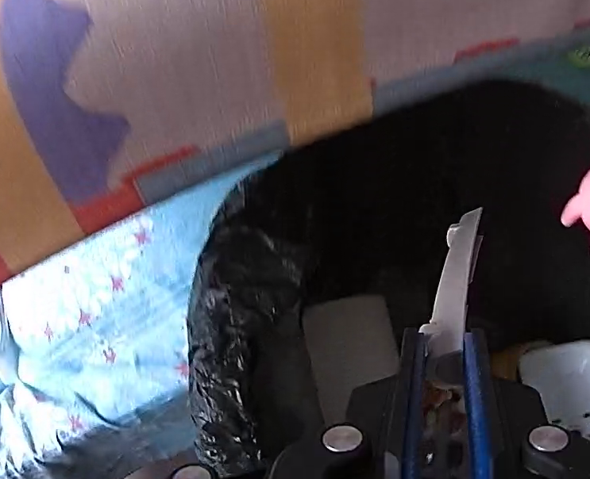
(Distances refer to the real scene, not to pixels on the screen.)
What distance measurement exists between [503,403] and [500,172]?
0.173m

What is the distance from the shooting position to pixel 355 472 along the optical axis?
76 mm

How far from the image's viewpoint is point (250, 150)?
5.16 inches

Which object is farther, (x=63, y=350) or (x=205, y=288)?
(x=63, y=350)

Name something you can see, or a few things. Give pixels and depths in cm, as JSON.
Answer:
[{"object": "black-lined trash bin", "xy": [221, 317], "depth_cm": 16.3}, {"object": "pale card-like scrap", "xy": [345, 344], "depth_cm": 30.1}, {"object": "flat grey metal strip", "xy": [459, 285], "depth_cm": 13.4}]

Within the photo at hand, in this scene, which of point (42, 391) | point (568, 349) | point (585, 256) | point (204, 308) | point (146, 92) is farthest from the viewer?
point (42, 391)

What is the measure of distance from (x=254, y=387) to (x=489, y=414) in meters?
0.096

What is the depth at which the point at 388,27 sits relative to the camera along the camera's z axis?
0.121 metres

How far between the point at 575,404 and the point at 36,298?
409 mm

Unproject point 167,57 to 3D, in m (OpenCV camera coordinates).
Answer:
(-0.032, -0.041, 0.106)

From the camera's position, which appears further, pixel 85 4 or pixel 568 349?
pixel 568 349

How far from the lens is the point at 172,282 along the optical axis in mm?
353

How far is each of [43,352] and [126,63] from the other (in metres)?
0.329

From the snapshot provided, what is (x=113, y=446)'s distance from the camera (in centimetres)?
32.6

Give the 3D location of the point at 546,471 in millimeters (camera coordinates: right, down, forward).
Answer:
(38, 39, 65)

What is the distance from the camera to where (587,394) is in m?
0.249

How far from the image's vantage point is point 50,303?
1.197ft

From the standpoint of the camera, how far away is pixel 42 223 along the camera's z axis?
0.118m
